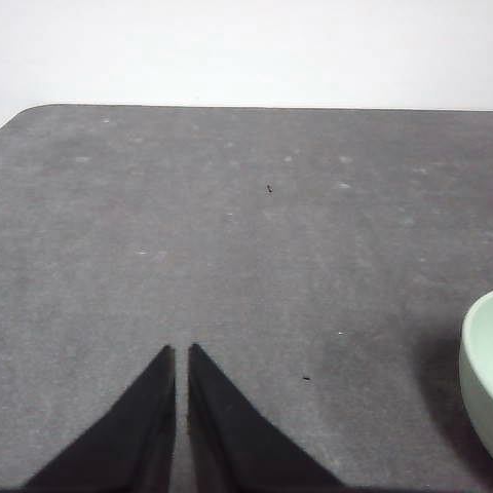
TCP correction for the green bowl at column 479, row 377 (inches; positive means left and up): -4.9, -1.9
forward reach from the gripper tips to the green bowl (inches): 2.3
